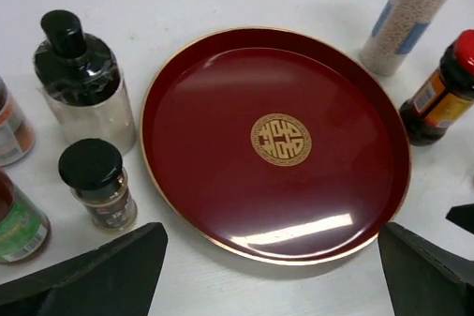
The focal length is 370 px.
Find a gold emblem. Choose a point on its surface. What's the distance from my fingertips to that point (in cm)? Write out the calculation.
Where the fingertips would meet: at (270, 231), depth ≈ 14.9 cm
Gold emblem: at (280, 139), depth ≈ 42.0 cm
Ahead = object depth − fingertip depth = 42.0 − 14.9 = 27.1 cm
Right of the fingertips ≈ 0.2 cm
Down from the fingertips ≈ -7.6 cm
Straight-line distance = √(ahead² + right² + down²) = √(27.1² + 0.2² + (-7.6)²) = 28.1 cm
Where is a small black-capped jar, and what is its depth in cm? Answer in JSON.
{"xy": [97, 184], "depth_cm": 24.6}
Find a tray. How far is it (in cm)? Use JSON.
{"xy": [224, 92], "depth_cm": 43.0}
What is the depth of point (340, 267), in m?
0.374
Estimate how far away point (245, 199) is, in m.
0.377
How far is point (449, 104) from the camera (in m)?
0.398
